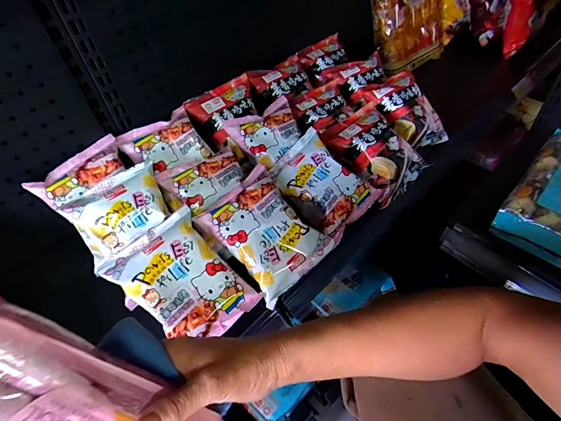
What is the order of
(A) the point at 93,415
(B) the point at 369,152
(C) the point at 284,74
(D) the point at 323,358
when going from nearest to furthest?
1. (A) the point at 93,415
2. (D) the point at 323,358
3. (B) the point at 369,152
4. (C) the point at 284,74

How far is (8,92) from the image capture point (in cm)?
45.1

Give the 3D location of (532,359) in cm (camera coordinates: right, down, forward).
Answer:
(21.1, 12.5, 28.6)

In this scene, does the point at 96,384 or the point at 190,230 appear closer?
the point at 96,384

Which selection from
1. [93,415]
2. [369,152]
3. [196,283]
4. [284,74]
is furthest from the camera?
[284,74]

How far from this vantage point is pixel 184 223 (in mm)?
494

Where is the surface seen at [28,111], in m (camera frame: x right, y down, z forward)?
(-0.326, -0.128, 0.477)

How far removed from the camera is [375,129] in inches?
23.69

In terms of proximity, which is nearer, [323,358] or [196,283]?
[323,358]

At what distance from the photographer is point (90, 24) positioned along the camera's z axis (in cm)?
47.8

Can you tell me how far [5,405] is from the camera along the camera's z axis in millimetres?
231

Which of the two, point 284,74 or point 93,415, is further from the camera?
point 284,74

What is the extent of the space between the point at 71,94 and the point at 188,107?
0.614ft

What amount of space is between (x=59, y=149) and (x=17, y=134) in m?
0.055

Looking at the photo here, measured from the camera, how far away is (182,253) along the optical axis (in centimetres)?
47.5

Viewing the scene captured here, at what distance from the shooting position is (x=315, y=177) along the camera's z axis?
21.49 inches

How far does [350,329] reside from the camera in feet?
1.060

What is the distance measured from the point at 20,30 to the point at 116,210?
9.19 inches

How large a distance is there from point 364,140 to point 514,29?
68.0 centimetres

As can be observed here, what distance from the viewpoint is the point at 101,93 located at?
53.5 centimetres

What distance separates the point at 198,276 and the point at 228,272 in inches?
1.55

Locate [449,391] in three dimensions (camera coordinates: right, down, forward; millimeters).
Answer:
(180, 192, 369)

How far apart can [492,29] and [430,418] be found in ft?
3.372
